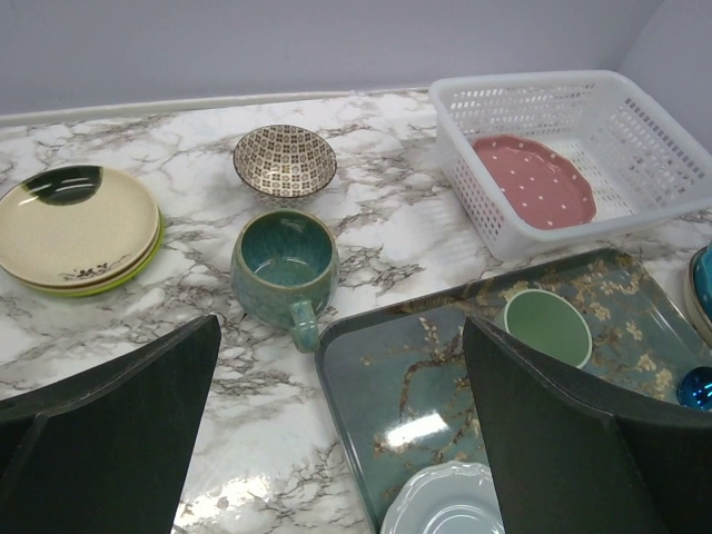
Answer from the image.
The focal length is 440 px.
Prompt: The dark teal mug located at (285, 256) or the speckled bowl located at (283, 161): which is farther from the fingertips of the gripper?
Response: speckled bowl

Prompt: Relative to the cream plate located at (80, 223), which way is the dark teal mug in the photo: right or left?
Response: right

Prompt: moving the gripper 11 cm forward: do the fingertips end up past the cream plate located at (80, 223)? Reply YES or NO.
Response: NO.

